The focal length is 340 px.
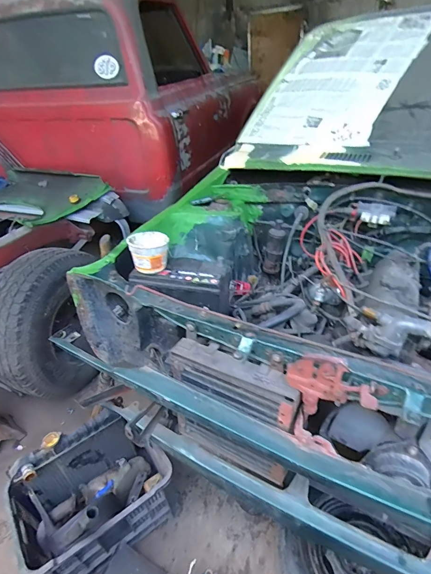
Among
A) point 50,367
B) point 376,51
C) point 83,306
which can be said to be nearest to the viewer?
point 83,306

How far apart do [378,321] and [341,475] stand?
35.0cm

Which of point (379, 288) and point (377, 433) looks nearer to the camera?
point (377, 433)

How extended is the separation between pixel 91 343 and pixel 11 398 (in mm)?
1175

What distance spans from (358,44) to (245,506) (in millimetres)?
1898

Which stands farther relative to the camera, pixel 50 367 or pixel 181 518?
pixel 50 367

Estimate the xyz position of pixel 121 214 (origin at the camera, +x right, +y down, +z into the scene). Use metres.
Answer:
(-0.654, -0.496, 2.387)

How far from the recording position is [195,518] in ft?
4.408

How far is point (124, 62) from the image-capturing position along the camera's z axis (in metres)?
2.045

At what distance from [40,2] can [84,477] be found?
2179mm

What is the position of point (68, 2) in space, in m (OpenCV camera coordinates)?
(-0.727, -1.399, 1.755)

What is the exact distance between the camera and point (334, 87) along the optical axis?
4.543ft

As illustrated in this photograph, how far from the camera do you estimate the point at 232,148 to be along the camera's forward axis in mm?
1510

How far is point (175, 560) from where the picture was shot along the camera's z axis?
120.7cm

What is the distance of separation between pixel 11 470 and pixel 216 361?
3.005 feet

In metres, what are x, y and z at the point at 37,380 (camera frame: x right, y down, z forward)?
(-0.848, 0.448, 1.569)

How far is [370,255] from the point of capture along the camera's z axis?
3.817ft

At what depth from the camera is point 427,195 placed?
1024mm

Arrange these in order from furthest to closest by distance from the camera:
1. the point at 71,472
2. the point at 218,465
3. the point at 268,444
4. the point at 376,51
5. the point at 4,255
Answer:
the point at 4,255
the point at 376,51
the point at 71,472
the point at 218,465
the point at 268,444

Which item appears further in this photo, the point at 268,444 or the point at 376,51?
the point at 376,51

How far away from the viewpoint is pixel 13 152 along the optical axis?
2.378 m

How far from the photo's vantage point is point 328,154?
4.055 ft

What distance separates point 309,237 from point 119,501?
1.253 meters
